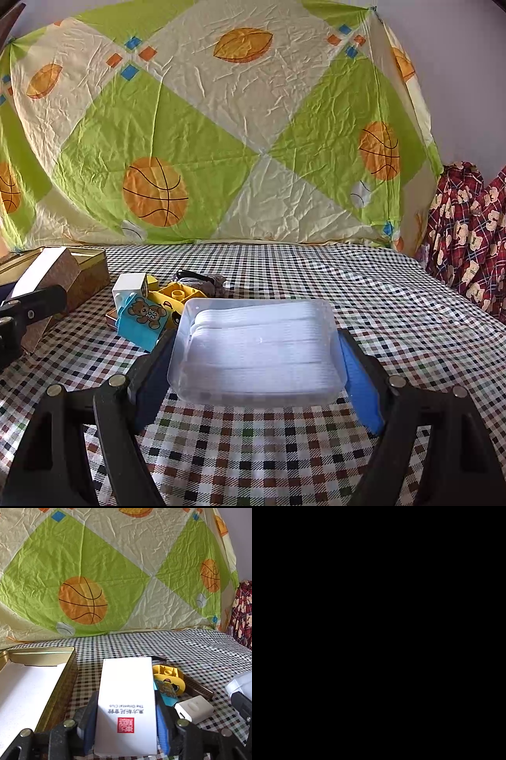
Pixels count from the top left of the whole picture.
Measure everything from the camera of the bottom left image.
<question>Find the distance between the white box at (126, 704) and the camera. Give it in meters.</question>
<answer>Estimated at 0.097 meters.</answer>
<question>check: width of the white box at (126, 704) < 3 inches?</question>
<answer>Yes.</answer>
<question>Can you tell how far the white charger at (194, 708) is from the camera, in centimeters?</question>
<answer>The camera is 17.7 centimeters from the white charger at (194, 708).</answer>
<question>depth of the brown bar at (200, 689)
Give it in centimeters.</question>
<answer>Depth: 23.0 centimeters.</answer>
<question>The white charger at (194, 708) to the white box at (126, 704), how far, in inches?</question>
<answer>Roughly 5.0 inches.</answer>
